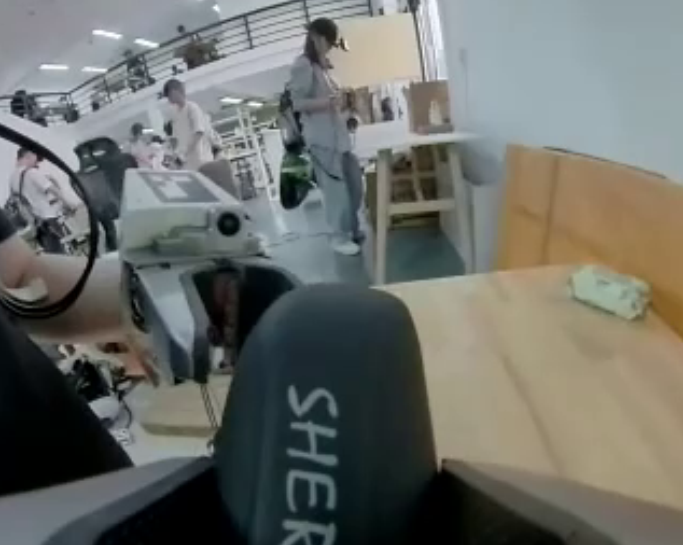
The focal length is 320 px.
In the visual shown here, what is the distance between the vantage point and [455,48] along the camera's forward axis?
6.138 ft

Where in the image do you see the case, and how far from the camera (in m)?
[315, 468], 0.078 m

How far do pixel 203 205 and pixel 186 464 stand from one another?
0.523ft

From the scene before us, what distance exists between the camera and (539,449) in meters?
0.363

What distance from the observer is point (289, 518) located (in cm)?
7.0

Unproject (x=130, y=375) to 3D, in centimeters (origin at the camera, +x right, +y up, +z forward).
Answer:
(-125.1, -59.7, 163.6)

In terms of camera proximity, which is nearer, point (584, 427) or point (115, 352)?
point (584, 427)

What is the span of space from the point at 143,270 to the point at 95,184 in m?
1.905

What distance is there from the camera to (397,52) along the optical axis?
2.754 meters

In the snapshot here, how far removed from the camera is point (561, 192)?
943 mm

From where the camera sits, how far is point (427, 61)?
280.7 centimetres

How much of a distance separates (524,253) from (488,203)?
0.358m

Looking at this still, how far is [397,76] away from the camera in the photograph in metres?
2.839

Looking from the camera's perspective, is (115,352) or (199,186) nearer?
(199,186)

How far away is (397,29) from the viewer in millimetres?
2668

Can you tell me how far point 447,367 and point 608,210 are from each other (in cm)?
65.1

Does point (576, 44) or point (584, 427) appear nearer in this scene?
point (584, 427)

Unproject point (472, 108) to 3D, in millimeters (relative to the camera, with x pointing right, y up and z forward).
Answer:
(784, 984, 1787)
